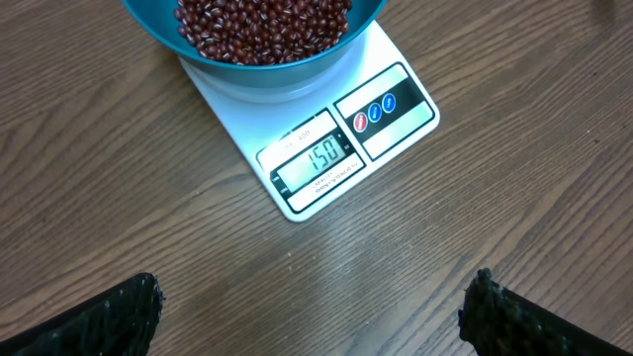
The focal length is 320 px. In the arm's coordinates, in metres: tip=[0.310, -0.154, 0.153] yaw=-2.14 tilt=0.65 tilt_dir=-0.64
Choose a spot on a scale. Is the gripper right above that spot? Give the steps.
Scale: pixel (319, 130)
Going straight down, the gripper lands at: (304, 259)
Offset right in the image ≈ 0.009 m
Offset up in the image ≈ 0.099 m
Image right, in the arm's axes = (cos(yaw), sin(yaw)) = (cos(-2.14), sin(-2.14)) = (-0.539, -0.842)
Image up, in the arm's axes = (-sin(yaw), cos(yaw)) = (0.842, -0.539)
Move = offset right · image right + offset up · image up = 0.009 · (-0.539, -0.842) + 0.099 · (0.842, -0.539) = (0.079, -0.061) m
Target = tip + move = (0.310, -0.154) + (0.079, -0.061) = (0.389, -0.215) m
Distance to move = √(0.079² + (-0.061)²) = 0.100 m
Lined up (within 0.02 m)? 0.100 ≥ 0.02, so no
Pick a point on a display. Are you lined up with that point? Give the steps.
Display: pixel (326, 152)
Going straight down, the gripper lands at: (304, 259)
Offset right in the image ≈ 0.015 m
Offset up in the image ≈ 0.082 m
Image right, in the arm's axes = (cos(yaw), sin(yaw)) = (cos(-2.14), sin(-2.14)) = (-0.539, -0.842)
Image up, in the arm's axes = (-sin(yaw), cos(yaw)) = (0.842, -0.539)
Move = offset right · image right + offset up · image up = 0.015 · (-0.539, -0.842) + 0.082 · (0.842, -0.539) = (0.061, -0.057) m
Target = tip + move = (0.310, -0.154) + (0.061, -0.057) = (0.371, -0.211) m
Distance to move = √(0.061² + (-0.057)²) = 0.083 m
Lined up (within 0.02 m)? 0.083 ≥ 0.02, so no
